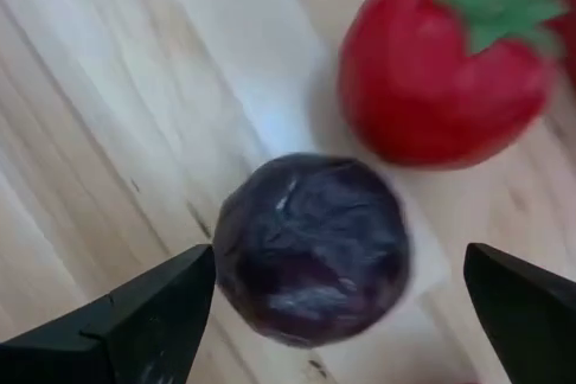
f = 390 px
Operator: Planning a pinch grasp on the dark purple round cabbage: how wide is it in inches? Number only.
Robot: 2.4
